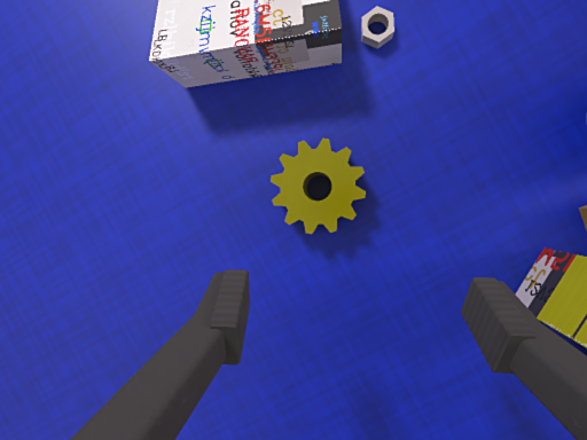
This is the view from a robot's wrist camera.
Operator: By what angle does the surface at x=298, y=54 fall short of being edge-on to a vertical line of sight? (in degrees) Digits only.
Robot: 0
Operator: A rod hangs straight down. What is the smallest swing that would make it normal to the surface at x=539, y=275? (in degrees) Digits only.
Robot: 90
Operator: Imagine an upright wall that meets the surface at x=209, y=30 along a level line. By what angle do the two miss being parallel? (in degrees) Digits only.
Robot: 64
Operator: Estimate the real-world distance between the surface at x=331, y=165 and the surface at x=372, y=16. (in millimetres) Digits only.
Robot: 83
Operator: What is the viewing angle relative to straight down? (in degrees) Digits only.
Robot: 8
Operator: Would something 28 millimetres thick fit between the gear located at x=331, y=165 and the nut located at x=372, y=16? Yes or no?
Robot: yes
